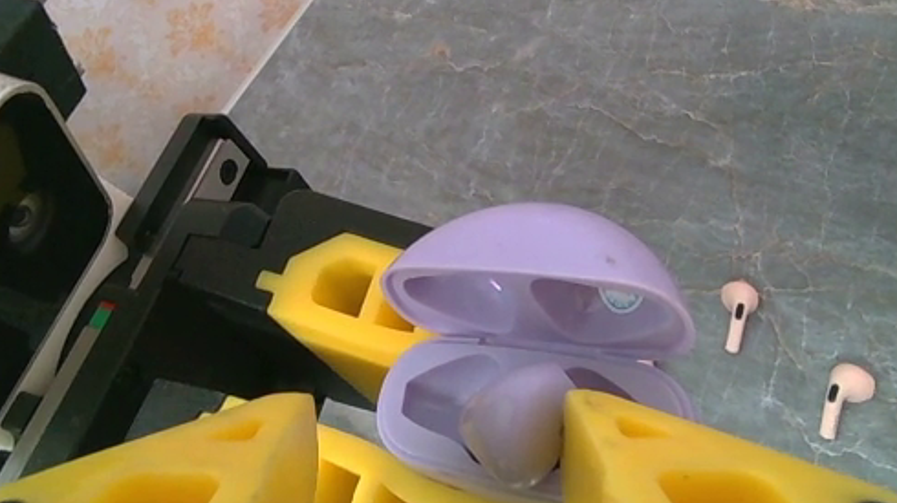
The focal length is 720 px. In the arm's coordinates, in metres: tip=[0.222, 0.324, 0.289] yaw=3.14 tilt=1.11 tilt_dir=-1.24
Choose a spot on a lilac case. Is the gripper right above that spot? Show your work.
Lilac case: at (522, 284)
Where the gripper would land: (466, 433)
Offset right in the image ≈ 0.011 m
Offset up in the image ≈ 0.018 m
Image right, in the arm's axes = (cos(yaw), sin(yaw)) = (cos(3.14), sin(3.14)) = (-1.000, 0.002)
Image up, in the arm's axes = (-sin(yaw), cos(yaw)) = (-0.002, -1.000)
Move = offset right × image right + offset up × image up = 0.011 × (-1.000, 0.002) + 0.018 × (-0.002, -1.000) = (-0.011, -0.018) m
Goal = tip + move = (0.222, 0.324) + (-0.011, -0.018) = (0.211, 0.306) m
Distance to move = √((-0.011)² + (-0.018)²) = 0.021 m
Lined up (within 0.02 m)? 0.021 ≥ 0.02, so no
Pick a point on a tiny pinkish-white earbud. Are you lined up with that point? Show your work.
Tiny pinkish-white earbud: at (742, 299)
Where the gripper would land: (466, 433)
Offset right in the image ≈ 0.000 m
Offset up in the image ≈ 0.098 m
Image right, in the arm's axes = (cos(yaw), sin(yaw)) = (cos(3.14), sin(3.14)) = (-1.000, 0.002)
Image up, in the arm's axes = (-sin(yaw), cos(yaw)) = (-0.002, -1.000)
Move = offset right × image right + offset up × image up = 0.000 × (-1.000, 0.002) + 0.098 × (-0.002, -1.000) = (0.000, -0.098) m
Goal = tip + move = (0.222, 0.324) + (0.000, -0.098) = (0.222, 0.226) m
Distance to move = √(0.000² + (-0.098)²) = 0.098 m
Lined up (within 0.02 m)? 0.098 ≥ 0.02, so no
